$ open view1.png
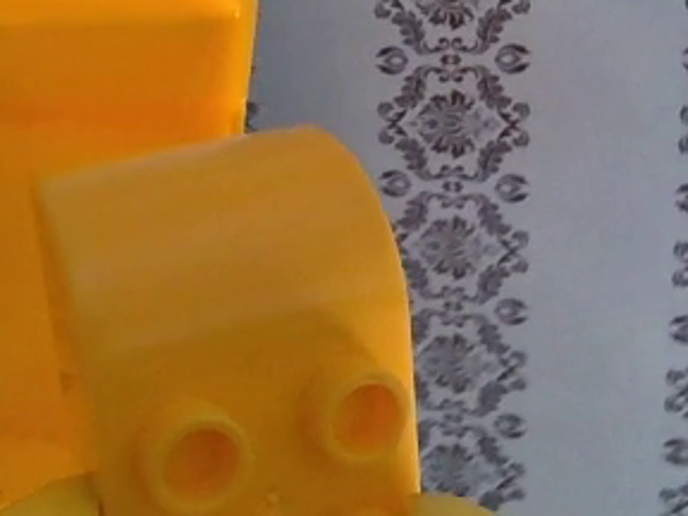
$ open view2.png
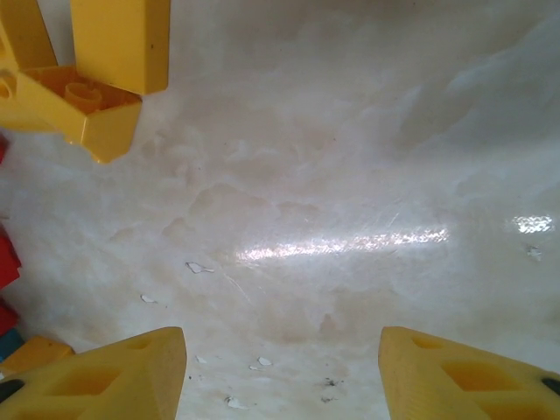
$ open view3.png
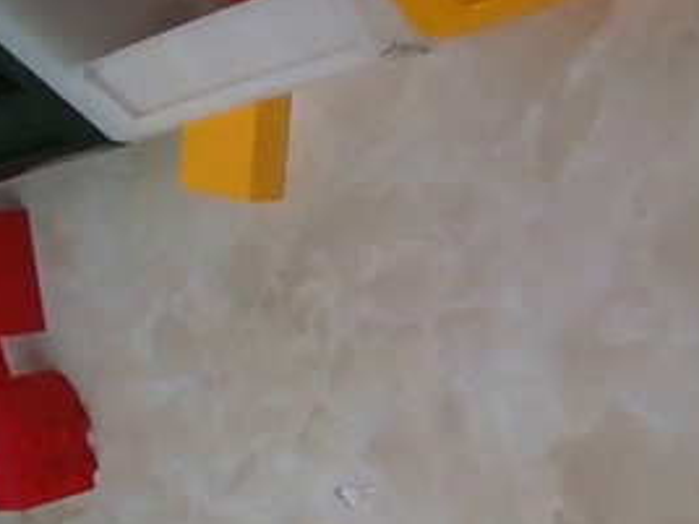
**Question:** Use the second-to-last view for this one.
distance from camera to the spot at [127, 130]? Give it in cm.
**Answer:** Estimated at 15.2 centimetres.

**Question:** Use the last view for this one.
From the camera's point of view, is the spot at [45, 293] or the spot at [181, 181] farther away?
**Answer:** the spot at [45, 293]

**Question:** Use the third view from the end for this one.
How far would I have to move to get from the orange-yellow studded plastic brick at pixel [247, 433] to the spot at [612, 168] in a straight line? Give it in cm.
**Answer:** About 36.0 centimetres apart.

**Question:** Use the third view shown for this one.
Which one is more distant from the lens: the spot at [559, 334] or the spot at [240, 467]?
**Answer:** The spot at [240, 467] is further away.

